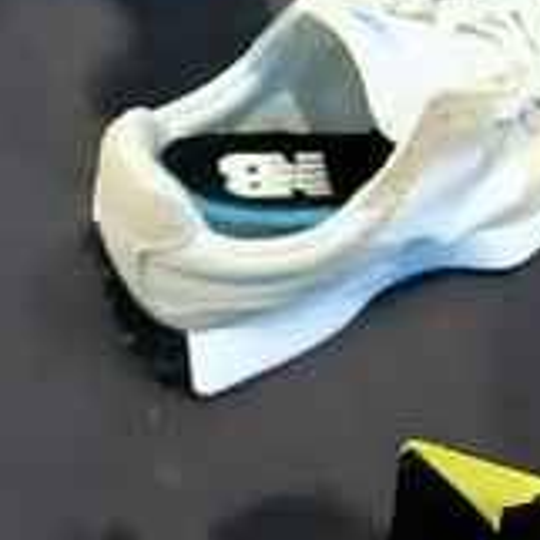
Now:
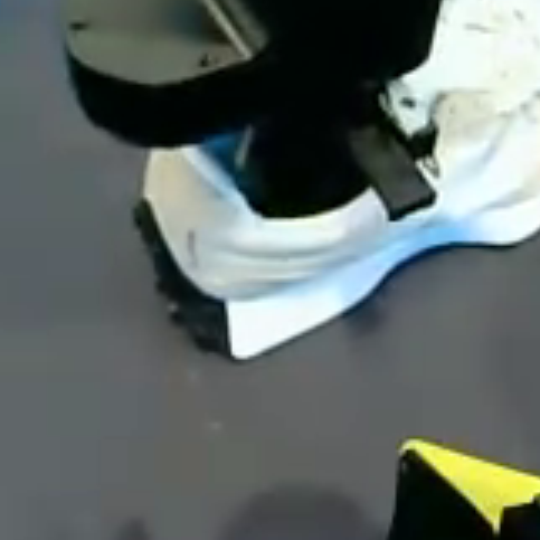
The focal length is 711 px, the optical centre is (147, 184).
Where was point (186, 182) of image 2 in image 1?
[139, 202]
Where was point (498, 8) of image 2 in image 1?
[492, 8]
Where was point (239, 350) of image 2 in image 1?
[203, 386]
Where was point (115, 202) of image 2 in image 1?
[65, 227]
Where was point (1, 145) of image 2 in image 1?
out of view
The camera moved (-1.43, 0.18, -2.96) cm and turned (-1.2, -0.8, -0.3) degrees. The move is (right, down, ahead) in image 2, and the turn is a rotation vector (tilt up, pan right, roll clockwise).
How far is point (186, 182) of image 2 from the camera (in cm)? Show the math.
Same point in image 1: (139, 202)
Lens distortion: small
With the camera's turn undone = (139, 202) rotated by (1.2, 0.8, 0.3) degrees = (149, 187)
Parallax in x = 149 - 186 = -37 px
Pixels from centre = 149 - 147 = 2 px
Depth = (focal length * move right - pixels from centre * move ahead) / parallax = (711 * (-1.43) - 2 * (-2.96)) / (-37) = (-1016.73 - (-5.92)) / (-37) = -1010.81 / (-37) = 27.3 cm
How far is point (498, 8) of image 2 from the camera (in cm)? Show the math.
Same point in image 1: (492, 8)
Lens distortion: too large to triangulate
Depth: about 29.8 cm
